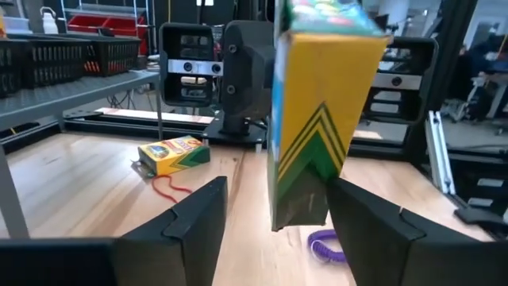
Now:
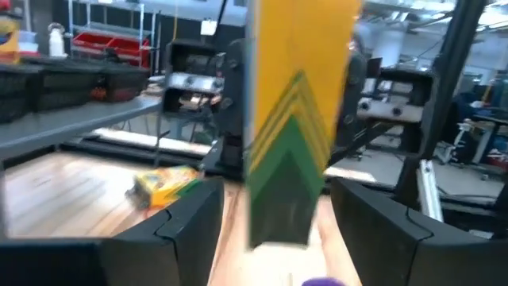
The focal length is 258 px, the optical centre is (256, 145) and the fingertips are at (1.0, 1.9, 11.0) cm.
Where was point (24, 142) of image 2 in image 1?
[19, 112]
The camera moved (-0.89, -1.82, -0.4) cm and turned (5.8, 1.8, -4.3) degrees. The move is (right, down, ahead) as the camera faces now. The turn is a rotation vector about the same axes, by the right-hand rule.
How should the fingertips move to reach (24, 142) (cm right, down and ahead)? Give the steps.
Same point in image 1: (19, 112)
Lens distortion: small
Corrected for the turn = (19, 112) rotated by (-5.8, -1.8, 4.3) degrees = (9, 119)
Disparity in y = 119 - 142 = -23 px
Pixels from centre = 119 - 145 = -26 px
Depth = (focal length · move down - pixels from centre · move ahead) / disparity = (258 · (-1.82) - (-26) · (-0.4)) / (-23) = (-469.56 - 10.4) / (-23) = -479.96 / (-23) = 20.9 cm
Right of the camera ≈ -19.1 cm
Down from the camera ≈ -0.2 cm
From the fingertips = (right, down, depth) - fingertips = (-19.1, -0.2, 20.9) - (1.0, 1.9, 11.0) = (-20.1, -2.1, 9.9) cm
Between the fingers? no
